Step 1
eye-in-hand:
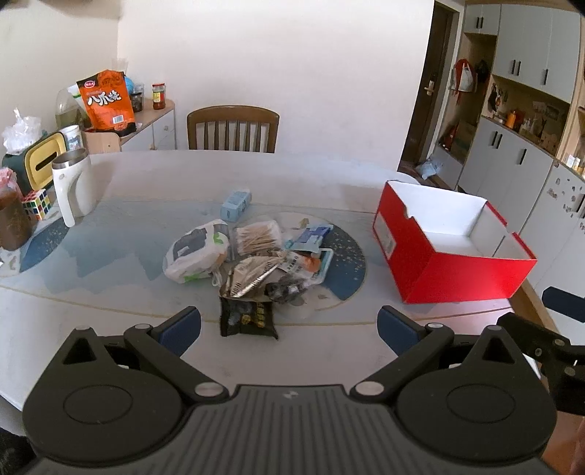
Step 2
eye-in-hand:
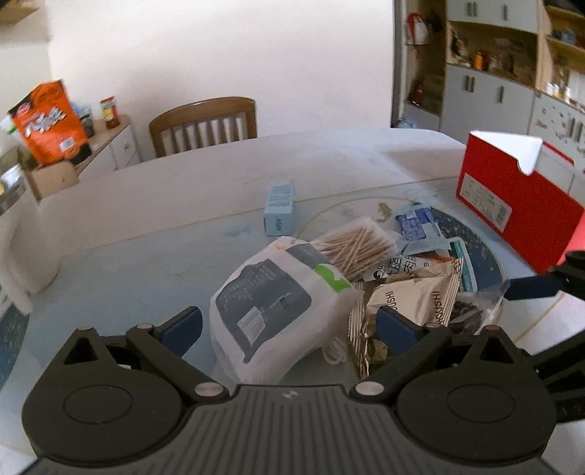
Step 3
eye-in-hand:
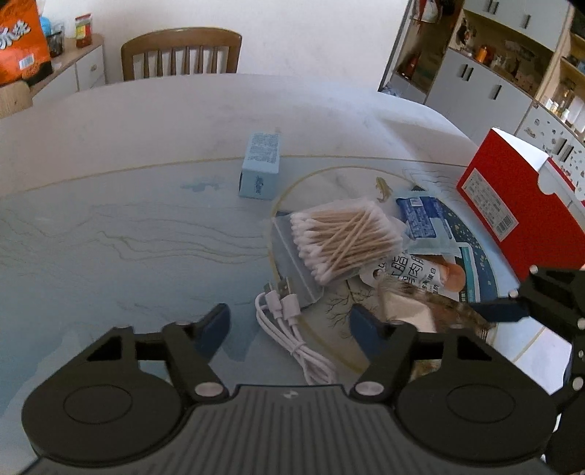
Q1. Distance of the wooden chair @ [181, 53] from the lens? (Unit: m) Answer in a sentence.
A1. Seen from the camera, the wooden chair @ [181, 53] lies at a depth of 0.796 meters.

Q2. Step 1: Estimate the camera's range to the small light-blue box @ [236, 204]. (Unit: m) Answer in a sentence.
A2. The small light-blue box @ [236, 204] lies at roughly 0.503 meters from the camera.

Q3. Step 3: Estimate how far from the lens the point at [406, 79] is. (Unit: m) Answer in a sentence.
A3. The distance from the camera to the point at [406, 79] comes out to 2.326 meters.

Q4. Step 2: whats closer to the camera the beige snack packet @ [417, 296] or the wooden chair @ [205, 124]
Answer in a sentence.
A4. The nearer to the camera, of the beige snack packet @ [417, 296] and the wooden chair @ [205, 124], is the beige snack packet.

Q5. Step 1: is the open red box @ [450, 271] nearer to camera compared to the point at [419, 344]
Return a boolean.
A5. False

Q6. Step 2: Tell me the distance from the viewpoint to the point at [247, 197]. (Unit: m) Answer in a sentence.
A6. Relative to the camera, the point at [247, 197] sits at a depth of 0.392 meters.

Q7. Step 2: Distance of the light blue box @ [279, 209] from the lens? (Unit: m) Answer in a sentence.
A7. The light blue box @ [279, 209] appears at a camera distance of 0.308 meters.

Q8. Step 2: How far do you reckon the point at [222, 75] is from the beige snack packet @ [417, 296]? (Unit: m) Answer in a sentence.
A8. Going straight from the point at [222, 75] to the beige snack packet @ [417, 296] covers 1.161 meters.

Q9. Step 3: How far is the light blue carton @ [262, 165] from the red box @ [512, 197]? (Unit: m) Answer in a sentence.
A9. The light blue carton @ [262, 165] and the red box @ [512, 197] are 0.296 meters apart.

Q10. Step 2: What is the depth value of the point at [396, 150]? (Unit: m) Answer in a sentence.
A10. The point at [396, 150] lies at roughly 0.520 meters from the camera.

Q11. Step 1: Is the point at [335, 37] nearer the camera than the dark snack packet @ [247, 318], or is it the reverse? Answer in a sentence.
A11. Out of the point at [335, 37] and the dark snack packet @ [247, 318], closest to the camera is the dark snack packet @ [247, 318].

